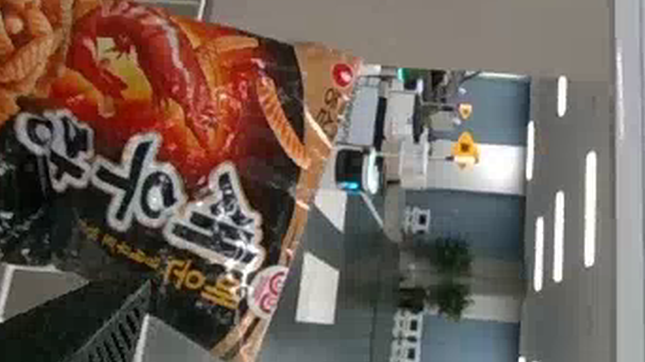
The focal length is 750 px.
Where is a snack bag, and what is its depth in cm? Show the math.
Position in the image: (95, 134)
Endpoints: (59, 267), (142, 5)
Span in the image = √((142 - 59)² + (267 - 5)²) = 275 px
Actual span ≈ 13.5 cm
Distance = focal length × actual span / span in the image = 750 × 13.5 / 275 = 36.8 cm
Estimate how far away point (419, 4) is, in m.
1.797
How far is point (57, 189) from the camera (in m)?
0.347
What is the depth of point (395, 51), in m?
2.055
